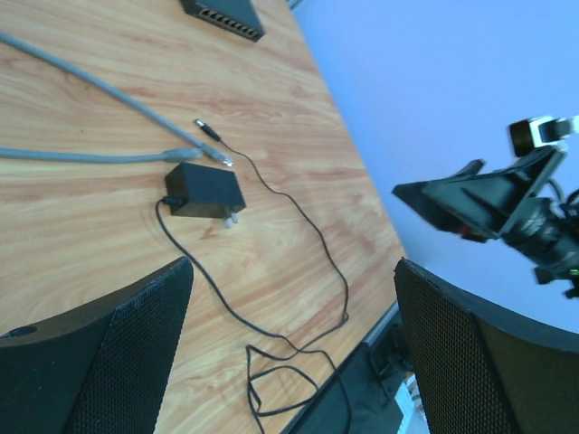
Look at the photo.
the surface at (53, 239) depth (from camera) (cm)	24.5
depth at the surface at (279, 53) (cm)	67.4
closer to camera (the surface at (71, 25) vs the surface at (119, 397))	surface at (119, 397)
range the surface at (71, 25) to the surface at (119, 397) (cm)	37.1
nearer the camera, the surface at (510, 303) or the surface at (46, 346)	surface at (46, 346)
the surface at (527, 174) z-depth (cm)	33.3
